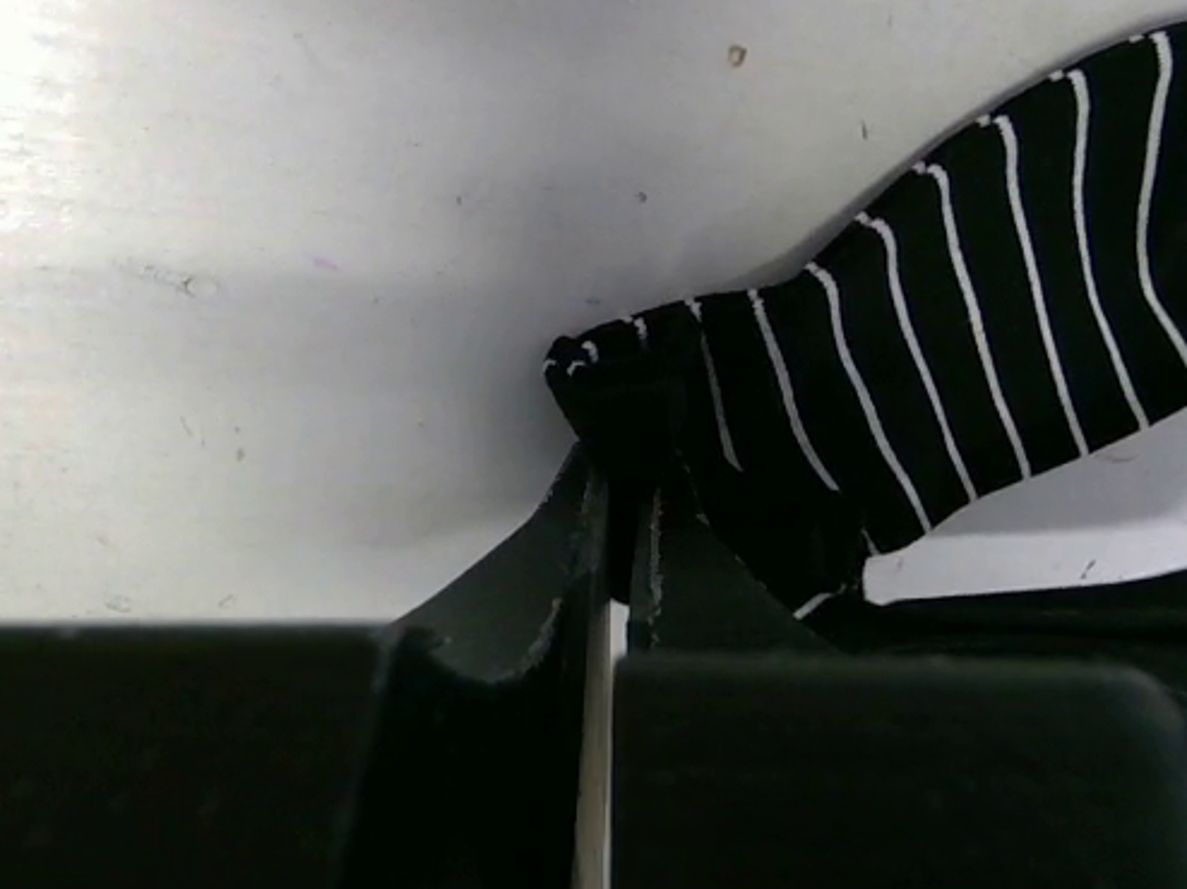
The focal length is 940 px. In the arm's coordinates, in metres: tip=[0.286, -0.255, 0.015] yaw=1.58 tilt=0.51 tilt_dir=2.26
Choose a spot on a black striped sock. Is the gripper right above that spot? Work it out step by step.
Black striped sock: pixel (1128, 234)
Going straight down, the gripper lands at: (620, 439)
Offset right in the image ~ 0.089 m
Offset up in the image ~ 0.026 m
Image right, in the arm's axes = (cos(yaw), sin(yaw)) = (cos(1.58), sin(1.58)) = (-0.009, 1.000)
Image up, in the arm's axes = (-sin(yaw), cos(yaw)) = (-1.000, -0.009)
Move = offset right * image right + offset up * image up = 0.089 * (-0.009, 1.000) + 0.026 * (-1.000, -0.009) = (-0.027, 0.089) m
Target = tip + move = (0.286, -0.255) + (-0.027, 0.089) = (0.259, -0.166) m
Length of the move = sqrt((-0.027)**2 + 0.089**2) = 0.093 m
Lined up (within 0.02 m)? 0.093 >= 0.02, so no
